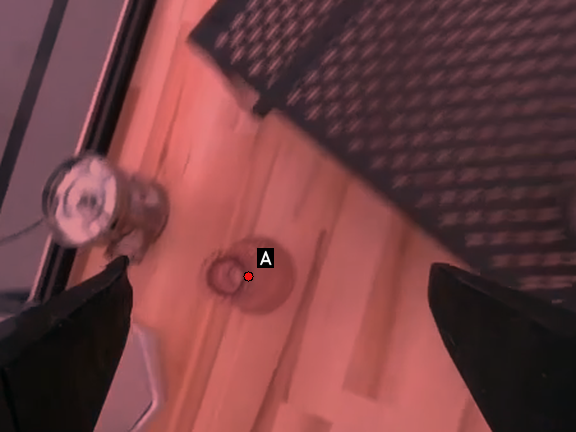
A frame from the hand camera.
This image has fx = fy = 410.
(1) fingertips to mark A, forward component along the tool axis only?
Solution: 171 millimeters
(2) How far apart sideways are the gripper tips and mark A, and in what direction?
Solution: 11 millimeters left
